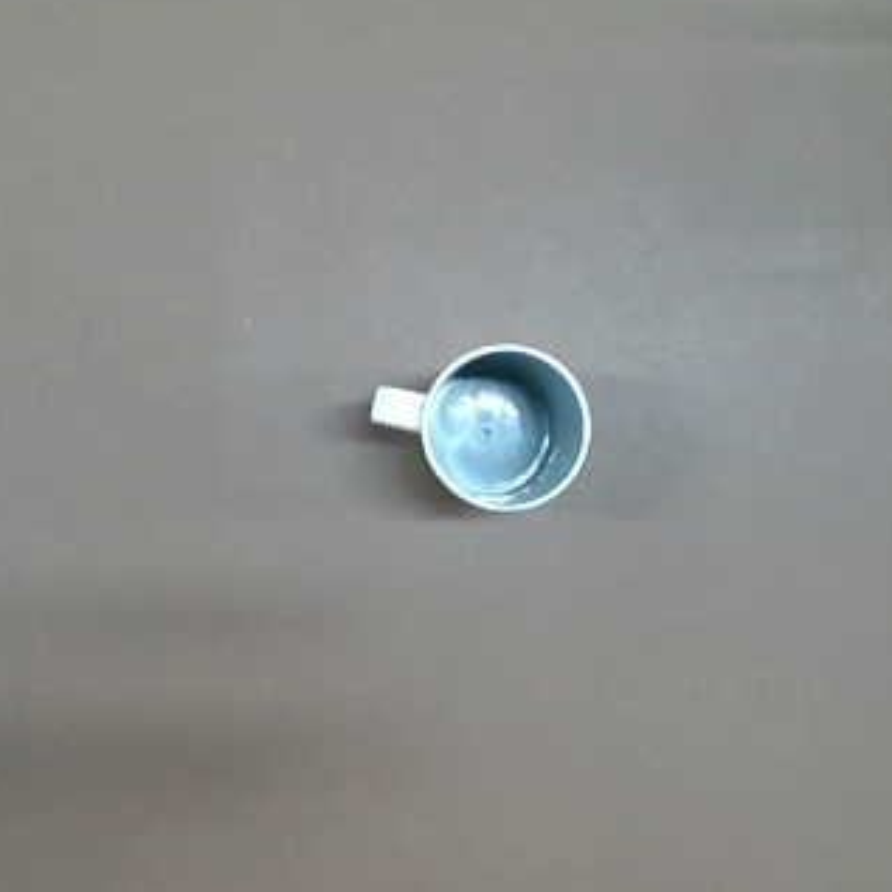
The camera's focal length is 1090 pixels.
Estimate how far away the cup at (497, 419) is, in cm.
58.0
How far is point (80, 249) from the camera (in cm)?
61.3
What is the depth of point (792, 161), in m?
0.613
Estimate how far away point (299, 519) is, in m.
0.630
